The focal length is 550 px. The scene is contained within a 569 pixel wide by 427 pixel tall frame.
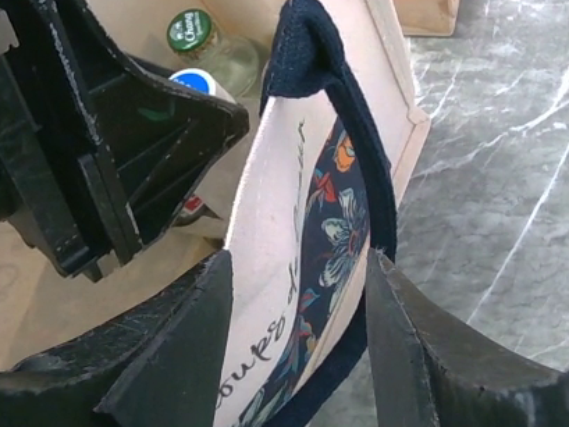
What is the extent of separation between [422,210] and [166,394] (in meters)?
0.331

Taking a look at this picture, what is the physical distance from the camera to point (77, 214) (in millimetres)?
177

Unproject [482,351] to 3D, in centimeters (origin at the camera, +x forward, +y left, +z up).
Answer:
(8.1, -3.0, -2.1)

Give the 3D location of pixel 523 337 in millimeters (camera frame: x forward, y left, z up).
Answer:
(351, -156, -81)

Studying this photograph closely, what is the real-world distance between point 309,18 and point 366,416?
0.288 m

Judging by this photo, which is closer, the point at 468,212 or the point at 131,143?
the point at 131,143

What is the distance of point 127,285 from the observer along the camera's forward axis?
38.0 cm

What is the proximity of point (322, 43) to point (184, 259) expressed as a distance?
0.289 meters

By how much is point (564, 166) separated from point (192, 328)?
1.133 ft

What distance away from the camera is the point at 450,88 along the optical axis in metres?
0.417

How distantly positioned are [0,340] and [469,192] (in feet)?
1.010

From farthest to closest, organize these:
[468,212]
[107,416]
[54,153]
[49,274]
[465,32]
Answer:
[465,32], [468,212], [49,274], [54,153], [107,416]

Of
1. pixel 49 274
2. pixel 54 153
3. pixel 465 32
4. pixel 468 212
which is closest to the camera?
pixel 54 153

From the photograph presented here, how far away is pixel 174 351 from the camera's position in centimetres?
9.4

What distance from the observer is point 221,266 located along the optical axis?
13.7 centimetres

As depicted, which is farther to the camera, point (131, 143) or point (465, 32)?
point (465, 32)

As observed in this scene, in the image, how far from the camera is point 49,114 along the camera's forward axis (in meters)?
0.165

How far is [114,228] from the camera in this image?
179 mm

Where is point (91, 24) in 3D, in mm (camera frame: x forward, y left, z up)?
(145, 51, 50)

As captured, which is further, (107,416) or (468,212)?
(468,212)

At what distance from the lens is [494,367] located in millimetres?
72

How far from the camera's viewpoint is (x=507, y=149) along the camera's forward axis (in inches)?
15.29

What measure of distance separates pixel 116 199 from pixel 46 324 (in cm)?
18.1
